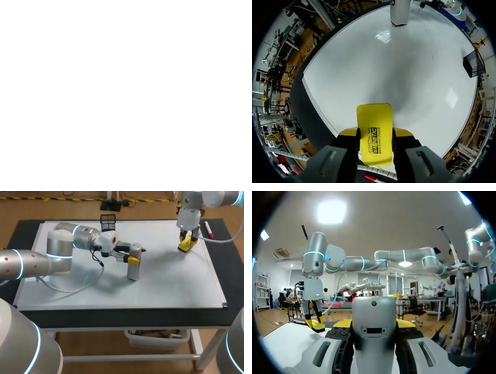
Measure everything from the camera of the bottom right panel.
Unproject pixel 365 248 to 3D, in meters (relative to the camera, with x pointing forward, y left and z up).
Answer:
(2.794, 0.379, 1.374)

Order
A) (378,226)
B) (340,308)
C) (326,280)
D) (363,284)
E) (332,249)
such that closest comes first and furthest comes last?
(332,249), (340,308), (363,284), (378,226), (326,280)

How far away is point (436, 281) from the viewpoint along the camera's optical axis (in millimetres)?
3283

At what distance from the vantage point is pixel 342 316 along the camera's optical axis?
2.920 m

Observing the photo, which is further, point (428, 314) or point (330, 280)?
point (330, 280)

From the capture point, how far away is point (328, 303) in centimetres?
124.0

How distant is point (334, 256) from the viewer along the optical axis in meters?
0.305

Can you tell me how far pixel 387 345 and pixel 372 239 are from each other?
2651 mm

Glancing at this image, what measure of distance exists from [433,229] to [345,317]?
4.192 metres

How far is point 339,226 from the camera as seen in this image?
1.528 meters

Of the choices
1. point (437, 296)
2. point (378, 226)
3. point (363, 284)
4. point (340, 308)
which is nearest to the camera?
point (340, 308)

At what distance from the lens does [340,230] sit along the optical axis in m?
1.706

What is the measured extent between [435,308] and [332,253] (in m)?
3.864

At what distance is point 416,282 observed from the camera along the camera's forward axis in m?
4.987

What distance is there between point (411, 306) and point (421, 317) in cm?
107.5

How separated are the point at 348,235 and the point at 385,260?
6.870ft

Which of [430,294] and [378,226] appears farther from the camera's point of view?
[430,294]

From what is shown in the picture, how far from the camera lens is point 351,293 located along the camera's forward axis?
1504mm

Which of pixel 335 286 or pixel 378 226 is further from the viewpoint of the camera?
pixel 335 286

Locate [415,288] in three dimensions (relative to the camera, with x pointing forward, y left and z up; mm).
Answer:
(5021, -2641, -229)

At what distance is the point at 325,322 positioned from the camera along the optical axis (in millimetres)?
445

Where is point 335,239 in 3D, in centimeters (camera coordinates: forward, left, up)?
(204.0, 131.1, 146.7)

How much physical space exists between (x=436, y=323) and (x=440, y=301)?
0.736 m
